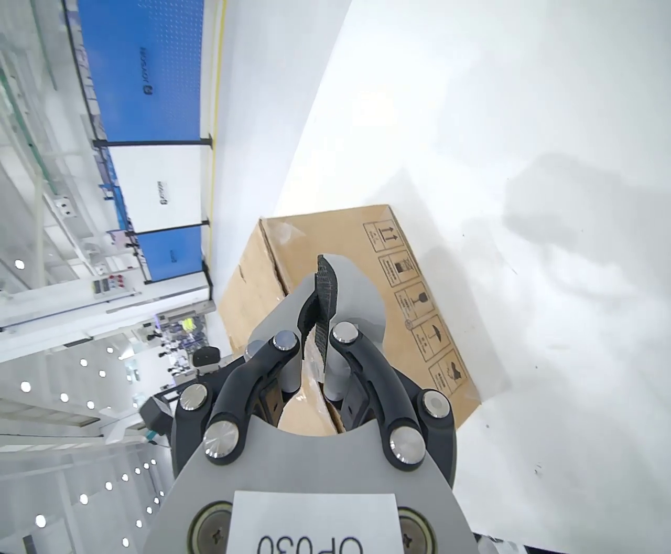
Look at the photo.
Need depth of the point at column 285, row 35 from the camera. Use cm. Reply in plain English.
The depth of the point at column 285, row 35 is 137.7 centimetres.
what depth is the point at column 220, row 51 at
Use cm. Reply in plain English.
Seen from the camera, the point at column 220, row 51 lies at a depth of 218.2 centimetres.
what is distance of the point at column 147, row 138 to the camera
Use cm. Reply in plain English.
The camera sees the point at column 147, row 138 at a depth of 257.0 centimetres.
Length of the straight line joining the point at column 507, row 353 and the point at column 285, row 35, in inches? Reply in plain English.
The point at column 507, row 353 and the point at column 285, row 35 sit about 72.8 inches from each other.
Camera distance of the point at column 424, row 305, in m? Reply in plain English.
Measured from the camera, the point at column 424, row 305 is 0.262 metres away.
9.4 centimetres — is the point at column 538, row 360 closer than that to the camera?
No.
